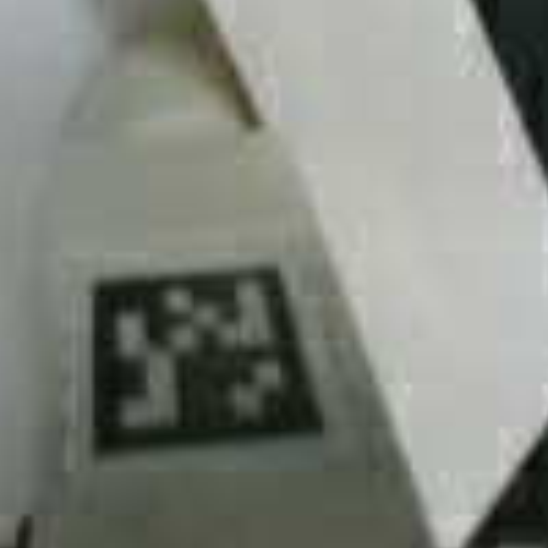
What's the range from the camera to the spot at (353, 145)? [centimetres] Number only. 11.8
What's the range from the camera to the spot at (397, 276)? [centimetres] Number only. 12.3
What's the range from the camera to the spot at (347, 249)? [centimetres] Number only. 12.1
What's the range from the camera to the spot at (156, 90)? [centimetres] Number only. 12.5
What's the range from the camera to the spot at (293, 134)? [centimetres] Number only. 11.6
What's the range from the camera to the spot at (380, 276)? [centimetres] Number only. 12.3
